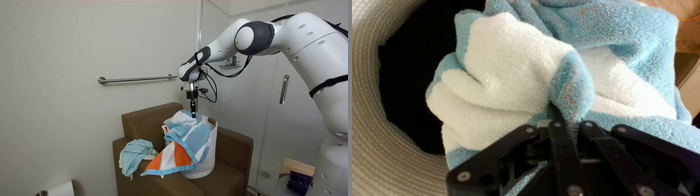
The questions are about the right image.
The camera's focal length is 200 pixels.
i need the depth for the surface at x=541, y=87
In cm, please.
13.8 centimetres

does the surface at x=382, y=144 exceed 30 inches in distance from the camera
no

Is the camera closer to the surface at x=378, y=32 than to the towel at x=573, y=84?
no

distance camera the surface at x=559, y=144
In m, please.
0.101 metres

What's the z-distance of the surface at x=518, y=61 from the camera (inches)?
5.3 inches

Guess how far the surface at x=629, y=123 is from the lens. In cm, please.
13.9 centimetres

